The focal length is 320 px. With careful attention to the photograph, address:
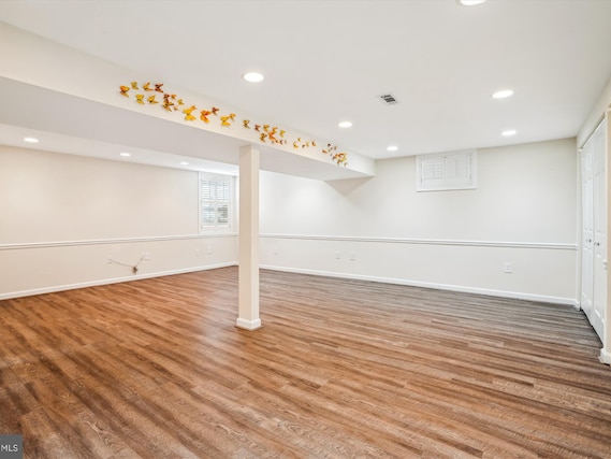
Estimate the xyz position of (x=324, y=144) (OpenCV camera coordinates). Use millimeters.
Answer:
(282, -1267, 4821)

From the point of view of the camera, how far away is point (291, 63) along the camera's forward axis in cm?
240

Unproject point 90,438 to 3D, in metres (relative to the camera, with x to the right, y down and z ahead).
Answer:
(-1.23, 1.20, 1.80)

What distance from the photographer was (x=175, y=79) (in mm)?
2612

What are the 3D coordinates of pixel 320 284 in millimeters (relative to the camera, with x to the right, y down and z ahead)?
(280, 1045, 6170)

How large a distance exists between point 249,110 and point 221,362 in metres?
2.51

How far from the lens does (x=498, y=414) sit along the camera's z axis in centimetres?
212

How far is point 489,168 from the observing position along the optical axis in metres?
5.33

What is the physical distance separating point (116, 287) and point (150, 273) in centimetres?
96

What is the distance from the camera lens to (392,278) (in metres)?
6.25

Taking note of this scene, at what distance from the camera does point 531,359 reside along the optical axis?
117 inches

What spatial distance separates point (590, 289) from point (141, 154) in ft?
21.9

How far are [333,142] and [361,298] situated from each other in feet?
8.02

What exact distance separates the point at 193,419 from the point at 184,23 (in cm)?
242

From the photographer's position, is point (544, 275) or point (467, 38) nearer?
point (467, 38)

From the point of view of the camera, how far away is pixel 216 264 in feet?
26.2

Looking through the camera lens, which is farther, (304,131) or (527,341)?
(304,131)

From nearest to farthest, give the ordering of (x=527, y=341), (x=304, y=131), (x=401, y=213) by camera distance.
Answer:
1. (x=527, y=341)
2. (x=304, y=131)
3. (x=401, y=213)

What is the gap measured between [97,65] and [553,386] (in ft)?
13.5

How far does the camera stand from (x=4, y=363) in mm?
2661

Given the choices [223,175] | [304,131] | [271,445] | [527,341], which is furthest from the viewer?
[223,175]

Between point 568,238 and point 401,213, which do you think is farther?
point 401,213

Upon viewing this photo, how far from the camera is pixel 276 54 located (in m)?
2.26
